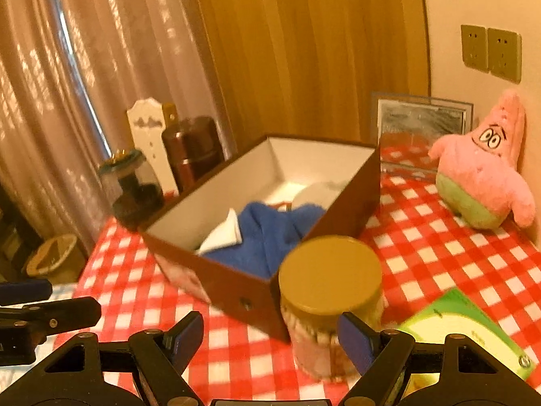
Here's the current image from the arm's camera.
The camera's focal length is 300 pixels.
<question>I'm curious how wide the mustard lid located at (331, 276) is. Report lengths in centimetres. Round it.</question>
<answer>9 centimeters.</answer>
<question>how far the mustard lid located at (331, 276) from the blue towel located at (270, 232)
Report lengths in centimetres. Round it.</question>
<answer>17 centimeters.</answer>
